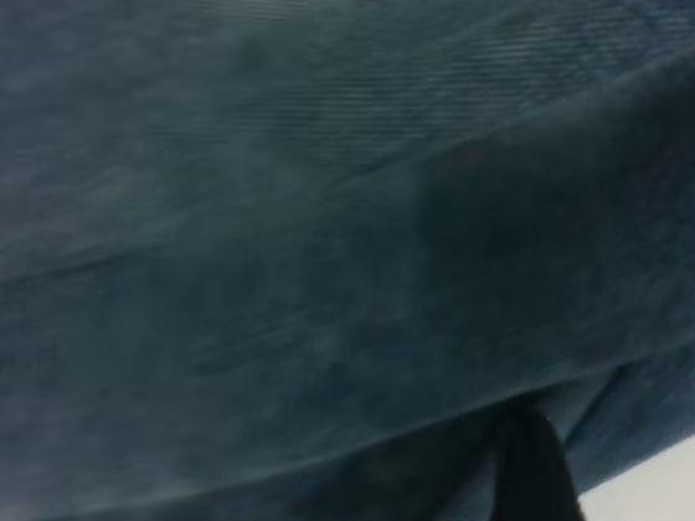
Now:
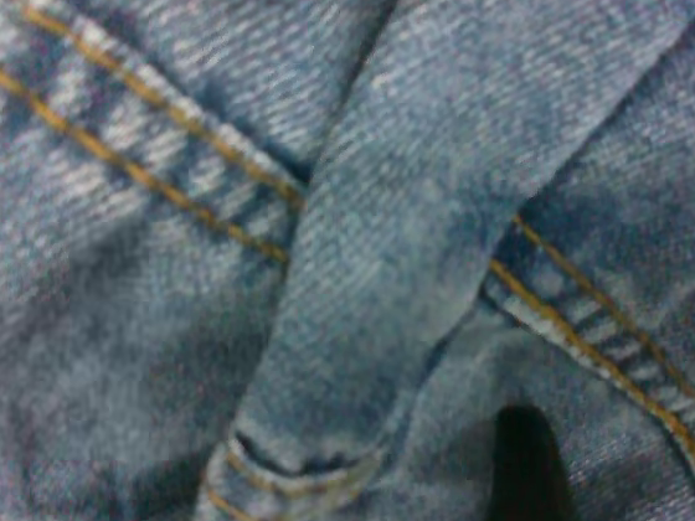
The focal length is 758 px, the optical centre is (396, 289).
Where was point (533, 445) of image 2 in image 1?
on the gripper
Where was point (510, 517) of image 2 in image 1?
on the gripper
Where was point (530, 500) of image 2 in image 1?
on the gripper
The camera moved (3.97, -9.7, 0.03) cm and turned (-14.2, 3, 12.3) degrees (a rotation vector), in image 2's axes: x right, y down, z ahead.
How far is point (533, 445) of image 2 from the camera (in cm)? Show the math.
In image 1: it moves with the camera, so can't triangulate
Depth by eye ≈ 11.0 cm
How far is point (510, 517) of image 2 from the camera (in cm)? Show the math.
In image 1: it moves with the camera, so can't triangulate
Depth by eye ≈ 9.3 cm
